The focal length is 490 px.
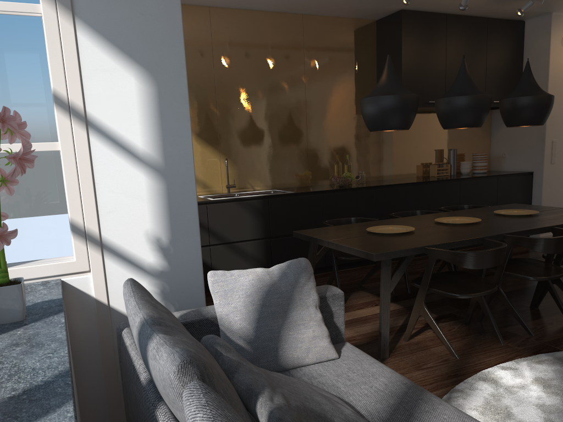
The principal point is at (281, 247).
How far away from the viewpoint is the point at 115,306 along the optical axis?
7.28ft

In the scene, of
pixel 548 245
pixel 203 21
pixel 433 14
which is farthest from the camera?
pixel 433 14

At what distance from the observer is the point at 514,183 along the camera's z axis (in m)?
6.22

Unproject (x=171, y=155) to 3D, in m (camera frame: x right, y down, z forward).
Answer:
(-0.50, -0.42, 2.22)

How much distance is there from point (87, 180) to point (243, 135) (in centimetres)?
339

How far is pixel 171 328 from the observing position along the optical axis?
138 centimetres

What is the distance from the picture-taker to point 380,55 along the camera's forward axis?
229 inches

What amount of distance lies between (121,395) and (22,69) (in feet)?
65.3

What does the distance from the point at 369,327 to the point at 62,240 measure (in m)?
25.9

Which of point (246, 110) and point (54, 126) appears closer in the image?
point (246, 110)

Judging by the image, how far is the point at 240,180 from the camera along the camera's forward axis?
538 centimetres

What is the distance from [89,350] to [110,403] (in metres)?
0.28

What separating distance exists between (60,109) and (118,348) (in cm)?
100

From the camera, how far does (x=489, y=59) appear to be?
602 centimetres

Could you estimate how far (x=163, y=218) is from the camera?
2.25 m

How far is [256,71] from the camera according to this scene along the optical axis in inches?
207

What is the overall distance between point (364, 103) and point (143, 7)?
175 cm

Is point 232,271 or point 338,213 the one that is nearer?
point 232,271

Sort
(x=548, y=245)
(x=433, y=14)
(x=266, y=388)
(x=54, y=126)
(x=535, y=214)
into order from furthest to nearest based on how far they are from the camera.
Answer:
(x=54, y=126)
(x=433, y=14)
(x=535, y=214)
(x=548, y=245)
(x=266, y=388)

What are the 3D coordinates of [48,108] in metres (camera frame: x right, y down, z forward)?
(-8.99, -5.37, 18.76)

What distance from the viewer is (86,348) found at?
219 cm

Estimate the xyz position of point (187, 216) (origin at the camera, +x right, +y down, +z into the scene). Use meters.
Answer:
(-0.45, -0.15, 2.30)

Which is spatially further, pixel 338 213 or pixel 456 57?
pixel 456 57
